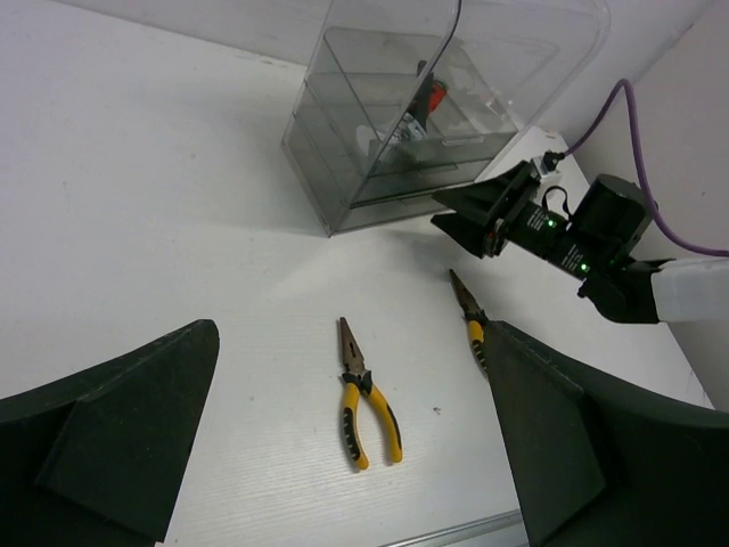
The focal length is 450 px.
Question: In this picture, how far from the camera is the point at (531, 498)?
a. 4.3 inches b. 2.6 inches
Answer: a.

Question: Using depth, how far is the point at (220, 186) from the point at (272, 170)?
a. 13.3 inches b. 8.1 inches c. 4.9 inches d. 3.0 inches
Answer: d.

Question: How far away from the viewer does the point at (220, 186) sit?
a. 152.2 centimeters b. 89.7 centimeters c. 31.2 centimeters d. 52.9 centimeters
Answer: d.

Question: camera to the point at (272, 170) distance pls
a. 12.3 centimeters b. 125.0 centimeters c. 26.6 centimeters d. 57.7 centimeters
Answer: d.

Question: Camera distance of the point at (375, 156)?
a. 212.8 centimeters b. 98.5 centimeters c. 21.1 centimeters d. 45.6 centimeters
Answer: d.

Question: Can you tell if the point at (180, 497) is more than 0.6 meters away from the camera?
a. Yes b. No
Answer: b.

